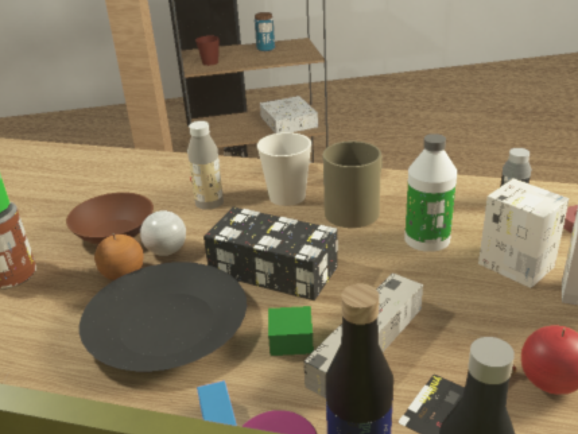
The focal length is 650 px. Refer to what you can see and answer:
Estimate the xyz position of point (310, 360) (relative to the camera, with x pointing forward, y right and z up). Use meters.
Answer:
(0.716, 0.024, -0.160)

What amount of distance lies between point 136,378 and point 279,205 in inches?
16.40

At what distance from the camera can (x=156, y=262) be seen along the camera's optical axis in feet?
3.168

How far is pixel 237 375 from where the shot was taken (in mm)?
761

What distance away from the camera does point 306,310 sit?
80.2 centimetres

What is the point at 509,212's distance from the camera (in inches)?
33.15

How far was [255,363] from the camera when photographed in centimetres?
77.6

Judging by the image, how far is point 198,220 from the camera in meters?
1.059

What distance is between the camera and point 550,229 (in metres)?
0.836

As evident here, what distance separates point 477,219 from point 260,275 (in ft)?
1.218

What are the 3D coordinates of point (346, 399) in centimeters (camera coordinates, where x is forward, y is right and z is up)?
(53.8, 4.9, -15.3)

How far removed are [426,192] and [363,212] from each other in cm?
13.0

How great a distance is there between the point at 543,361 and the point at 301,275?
319 millimetres

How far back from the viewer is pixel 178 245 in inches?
37.67

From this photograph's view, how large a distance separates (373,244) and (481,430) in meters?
0.519

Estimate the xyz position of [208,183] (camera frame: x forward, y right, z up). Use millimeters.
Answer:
(1061, -132, 54)

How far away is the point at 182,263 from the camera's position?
0.917 m
